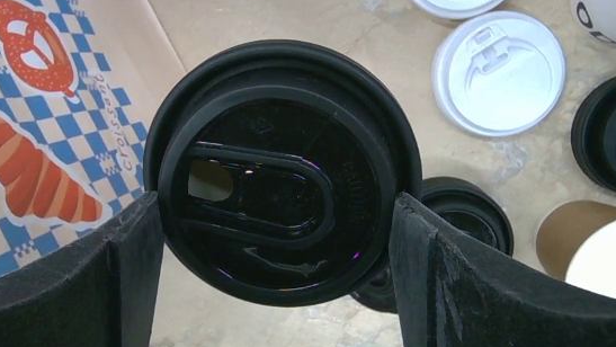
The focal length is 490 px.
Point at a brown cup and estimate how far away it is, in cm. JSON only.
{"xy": [573, 222], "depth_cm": 31.9}
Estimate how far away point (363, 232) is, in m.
0.144
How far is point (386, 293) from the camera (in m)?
0.363
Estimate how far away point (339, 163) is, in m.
0.139
